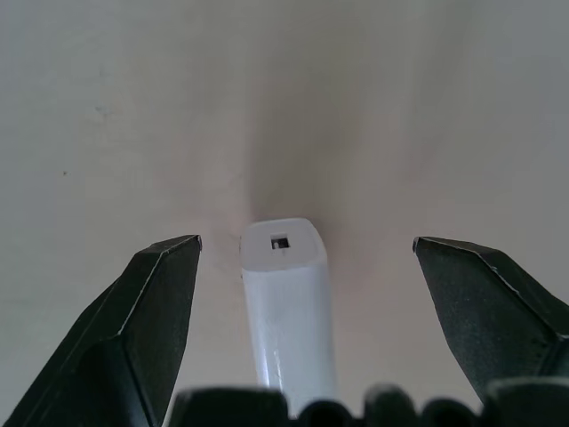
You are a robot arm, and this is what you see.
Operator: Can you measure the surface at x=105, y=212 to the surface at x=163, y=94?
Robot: Close to 4.3 cm.
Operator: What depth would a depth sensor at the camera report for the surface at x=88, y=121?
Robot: Roughly 10.6 cm from the viewpoint.
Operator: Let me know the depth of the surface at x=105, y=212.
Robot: It's 11.6 cm away.
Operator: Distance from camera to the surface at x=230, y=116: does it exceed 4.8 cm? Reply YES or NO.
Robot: YES
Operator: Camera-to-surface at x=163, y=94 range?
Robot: Roughly 10.7 cm from the viewpoint.
